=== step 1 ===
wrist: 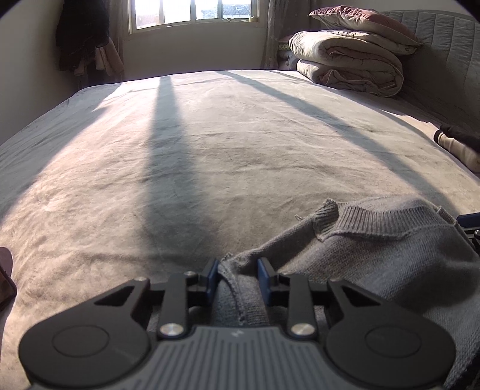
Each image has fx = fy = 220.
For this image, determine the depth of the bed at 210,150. approximately 299 millimetres
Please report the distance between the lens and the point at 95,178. approximately 252 millimetres
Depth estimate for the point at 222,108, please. approximately 462 millimetres
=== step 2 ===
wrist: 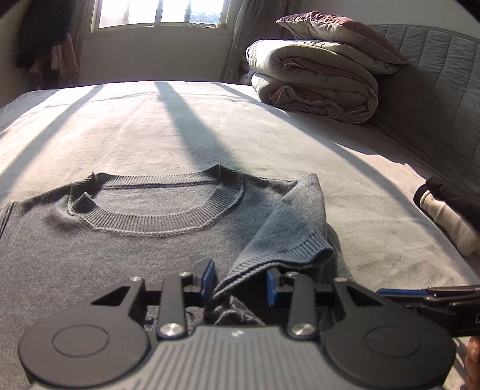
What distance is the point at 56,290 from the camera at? approximately 118 millimetres
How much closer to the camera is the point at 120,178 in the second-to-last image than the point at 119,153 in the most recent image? 46 millimetres
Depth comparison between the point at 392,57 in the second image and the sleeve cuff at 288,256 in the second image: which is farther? the point at 392,57 in the second image
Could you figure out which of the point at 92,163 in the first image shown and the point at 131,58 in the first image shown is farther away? the point at 131,58 in the first image shown
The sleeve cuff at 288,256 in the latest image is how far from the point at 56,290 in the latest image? approximately 170 millimetres
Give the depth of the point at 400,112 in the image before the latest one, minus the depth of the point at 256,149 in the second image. 224 millimetres
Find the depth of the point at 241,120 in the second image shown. approximately 494 millimetres
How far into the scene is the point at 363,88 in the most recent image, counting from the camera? approximately 683 millimetres
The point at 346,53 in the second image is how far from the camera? approximately 616 millimetres
